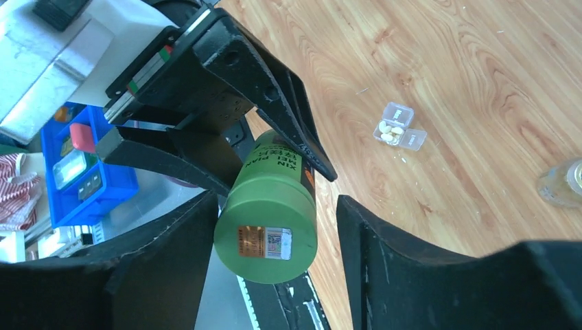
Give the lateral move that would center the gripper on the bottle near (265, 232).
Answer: left 0.4 cm
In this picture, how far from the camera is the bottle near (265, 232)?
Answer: about 13.5 cm
